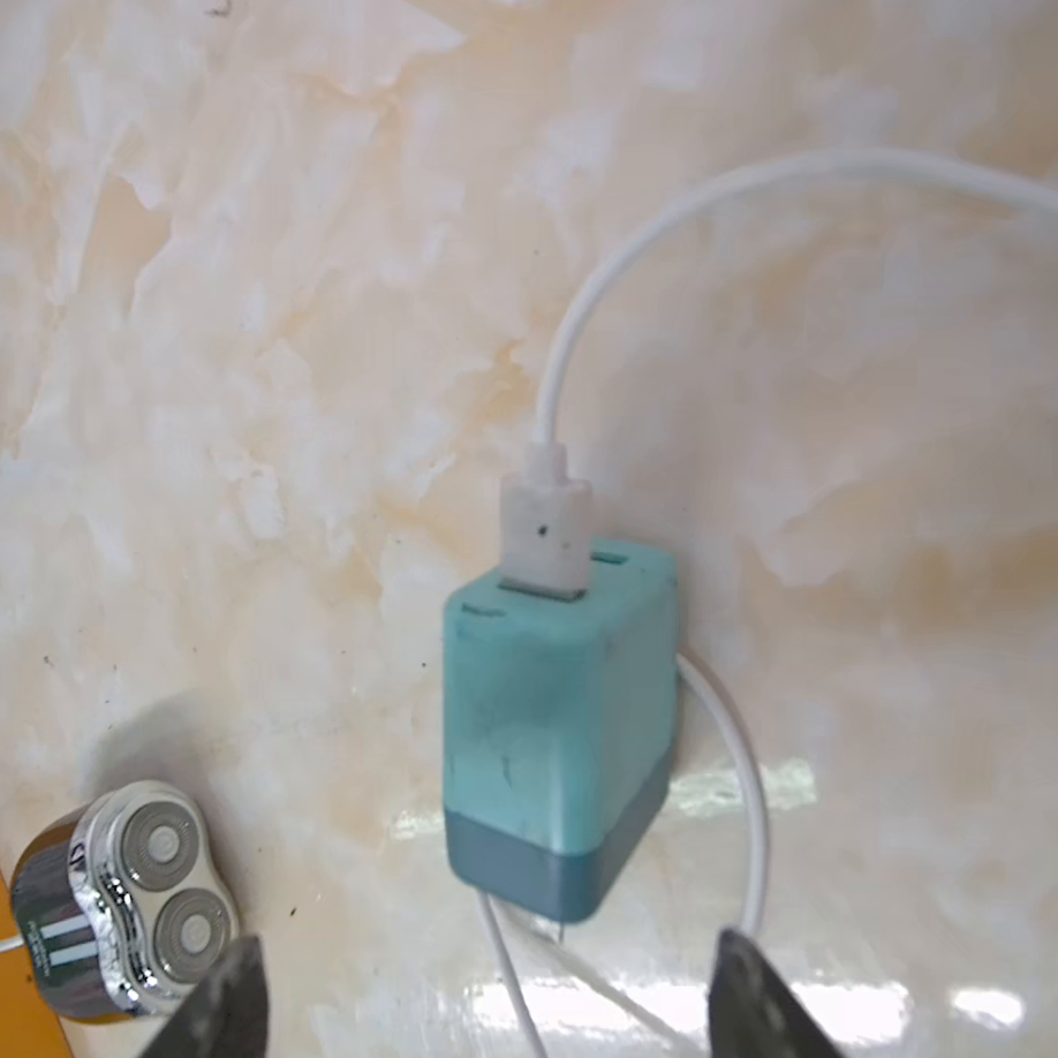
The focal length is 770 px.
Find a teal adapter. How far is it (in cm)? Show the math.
Position in the image: (561, 682)
Opposite edges: (554, 919), (562, 598)
Size in pixels = √((562 - 554)² + (919 - 598)²) = 321 px
Actual size ≈ 4.4 cm
Distance = focal length × actual size / size in pixels = 770 × 4.4 / 321 = 10.6 cm
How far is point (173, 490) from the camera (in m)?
0.208
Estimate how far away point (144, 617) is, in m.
0.223
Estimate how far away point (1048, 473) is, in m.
0.110
